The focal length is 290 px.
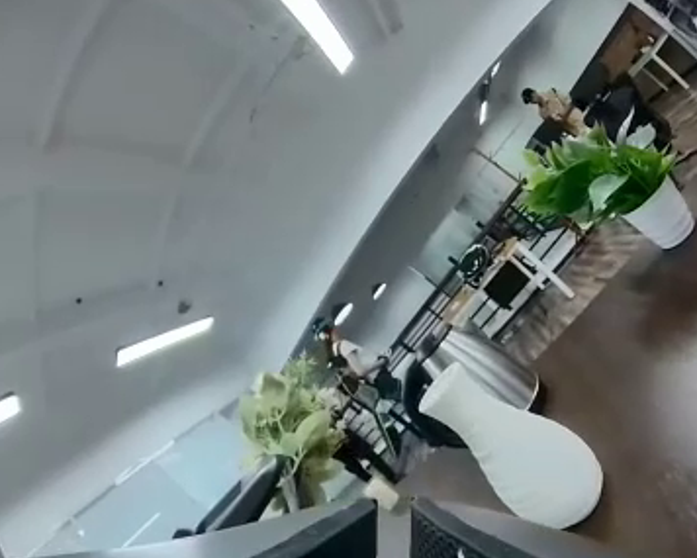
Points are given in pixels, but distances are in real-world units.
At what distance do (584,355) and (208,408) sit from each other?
425.7 centimetres

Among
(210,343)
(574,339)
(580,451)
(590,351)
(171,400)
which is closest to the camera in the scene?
(580,451)

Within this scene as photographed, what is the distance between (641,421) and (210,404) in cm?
438.3

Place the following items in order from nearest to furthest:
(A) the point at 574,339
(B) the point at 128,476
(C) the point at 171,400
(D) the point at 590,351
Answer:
(D) the point at 590,351
(A) the point at 574,339
(B) the point at 128,476
(C) the point at 171,400

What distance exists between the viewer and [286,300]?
436.0cm

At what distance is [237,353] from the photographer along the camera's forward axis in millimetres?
4532

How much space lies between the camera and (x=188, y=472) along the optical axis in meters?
2.72

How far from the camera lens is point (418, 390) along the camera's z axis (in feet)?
1.52

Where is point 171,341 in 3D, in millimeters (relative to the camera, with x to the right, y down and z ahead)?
(-1824, 557, 2803)

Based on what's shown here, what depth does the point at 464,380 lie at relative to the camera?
234mm

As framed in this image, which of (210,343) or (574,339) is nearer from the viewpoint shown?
(574,339)

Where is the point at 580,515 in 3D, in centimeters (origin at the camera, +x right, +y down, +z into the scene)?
(20.8, 20.0, 15.9)

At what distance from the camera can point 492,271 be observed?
2.28 metres

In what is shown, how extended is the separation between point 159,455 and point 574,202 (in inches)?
159.22

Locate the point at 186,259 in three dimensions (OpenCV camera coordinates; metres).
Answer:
(-2.017, -0.310, 3.626)

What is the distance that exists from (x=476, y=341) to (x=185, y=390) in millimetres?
4309

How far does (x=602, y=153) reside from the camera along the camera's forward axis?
36.4 cm

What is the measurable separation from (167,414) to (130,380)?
0.63 m

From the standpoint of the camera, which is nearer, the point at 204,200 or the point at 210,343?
the point at 204,200

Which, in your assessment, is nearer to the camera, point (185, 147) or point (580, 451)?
point (580, 451)

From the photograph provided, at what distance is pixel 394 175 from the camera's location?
3572 millimetres

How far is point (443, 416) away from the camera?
0.750 feet

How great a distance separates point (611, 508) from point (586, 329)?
35.7 centimetres
